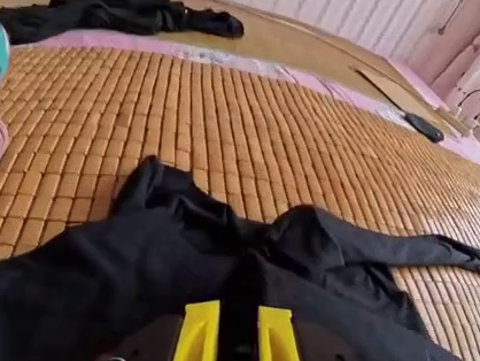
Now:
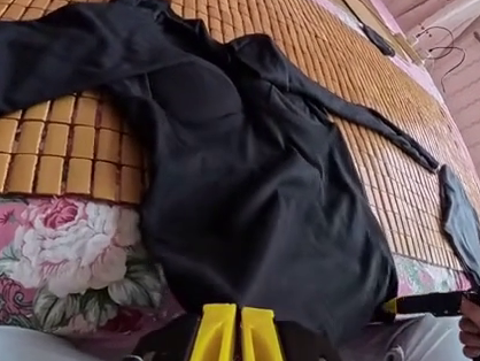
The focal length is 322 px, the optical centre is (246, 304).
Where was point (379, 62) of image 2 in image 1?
[431, 156]
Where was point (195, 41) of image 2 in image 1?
[225, 235]
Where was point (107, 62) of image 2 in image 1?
[117, 312]
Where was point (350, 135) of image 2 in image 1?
[421, 285]
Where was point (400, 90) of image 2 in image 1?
[459, 183]
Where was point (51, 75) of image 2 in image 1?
[54, 344]
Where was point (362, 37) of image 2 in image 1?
[408, 130]
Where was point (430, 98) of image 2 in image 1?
out of view
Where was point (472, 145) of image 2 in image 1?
out of view
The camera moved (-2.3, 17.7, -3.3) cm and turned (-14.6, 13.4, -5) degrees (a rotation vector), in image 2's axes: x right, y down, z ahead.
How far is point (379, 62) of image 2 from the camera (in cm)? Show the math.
Match in image 1: (431, 156)
Lens distortion: too large to triangulate
Estimated depth ≈ 80.2 cm
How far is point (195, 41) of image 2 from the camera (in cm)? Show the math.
Match in image 1: (225, 235)
Lens distortion: too large to triangulate
Estimated depth ≈ 33.5 cm
